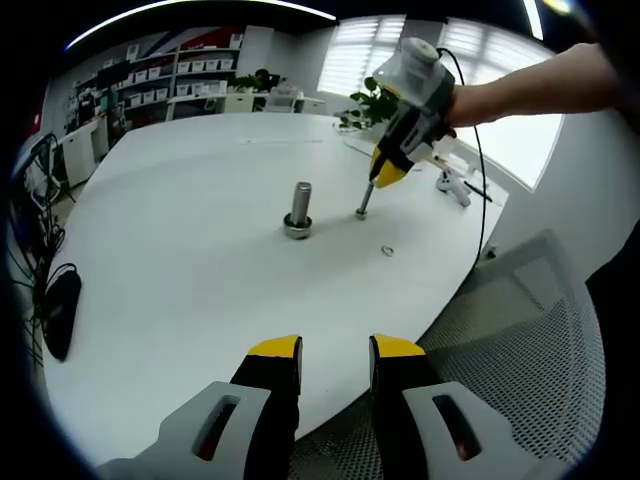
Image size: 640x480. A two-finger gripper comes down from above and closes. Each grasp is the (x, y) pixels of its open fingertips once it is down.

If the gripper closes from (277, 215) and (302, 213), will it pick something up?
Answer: No

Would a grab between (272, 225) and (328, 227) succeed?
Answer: No

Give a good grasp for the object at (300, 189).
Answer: [[284, 199], [315, 217]]

